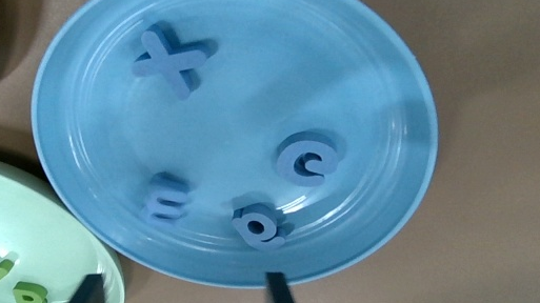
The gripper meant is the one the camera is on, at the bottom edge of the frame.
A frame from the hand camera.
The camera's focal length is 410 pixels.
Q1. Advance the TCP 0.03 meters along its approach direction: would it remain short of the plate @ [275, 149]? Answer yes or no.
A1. Yes.

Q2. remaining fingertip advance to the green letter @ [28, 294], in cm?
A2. Close to 15.7 centimeters.

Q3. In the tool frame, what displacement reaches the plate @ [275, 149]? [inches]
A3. Go 1.8 inches right, 1.9 inches up and 2.4 inches forward.

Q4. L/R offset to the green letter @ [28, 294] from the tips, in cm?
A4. Looks like 13.7 centimeters left.

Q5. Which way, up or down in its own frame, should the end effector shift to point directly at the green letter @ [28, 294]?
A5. The gripper should go down.

